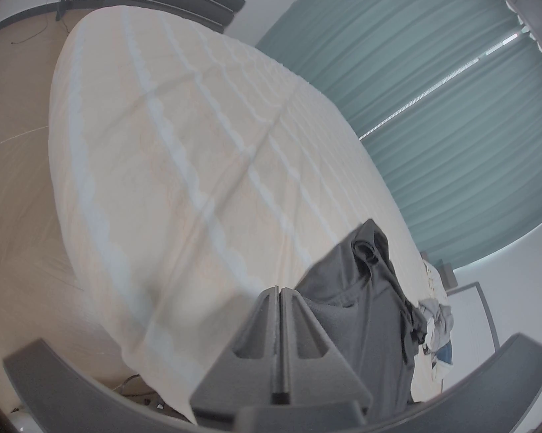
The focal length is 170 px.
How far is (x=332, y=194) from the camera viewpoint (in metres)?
0.299

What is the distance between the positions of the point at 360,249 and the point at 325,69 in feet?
5.910

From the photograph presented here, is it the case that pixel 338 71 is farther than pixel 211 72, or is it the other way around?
pixel 338 71

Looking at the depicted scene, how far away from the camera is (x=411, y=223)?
135.6 centimetres

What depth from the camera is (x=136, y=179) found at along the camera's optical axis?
0.100m

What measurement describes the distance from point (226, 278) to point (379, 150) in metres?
1.671

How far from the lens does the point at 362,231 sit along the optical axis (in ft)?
0.920

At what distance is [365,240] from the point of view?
0.256 metres

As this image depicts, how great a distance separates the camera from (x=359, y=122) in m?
1.302

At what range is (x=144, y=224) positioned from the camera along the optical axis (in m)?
0.096

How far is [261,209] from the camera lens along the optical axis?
0.169m

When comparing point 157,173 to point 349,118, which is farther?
point 349,118

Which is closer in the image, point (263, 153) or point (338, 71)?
point (263, 153)

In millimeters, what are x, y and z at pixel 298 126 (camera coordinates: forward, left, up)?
(326, -56, 187)

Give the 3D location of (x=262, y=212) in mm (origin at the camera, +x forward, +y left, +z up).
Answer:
(170, 8, 4)

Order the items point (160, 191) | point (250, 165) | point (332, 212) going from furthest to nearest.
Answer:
point (332, 212) > point (250, 165) > point (160, 191)

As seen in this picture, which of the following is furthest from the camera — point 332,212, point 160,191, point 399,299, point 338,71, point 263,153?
point 338,71

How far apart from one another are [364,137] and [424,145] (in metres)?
0.540

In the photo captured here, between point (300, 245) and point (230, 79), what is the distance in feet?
0.887

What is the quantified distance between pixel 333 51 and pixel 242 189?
6.197ft

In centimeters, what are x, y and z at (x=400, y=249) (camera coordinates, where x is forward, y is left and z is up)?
(56.4, -50.1, -13.7)

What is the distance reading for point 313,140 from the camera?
0.354 m

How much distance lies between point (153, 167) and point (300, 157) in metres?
0.219
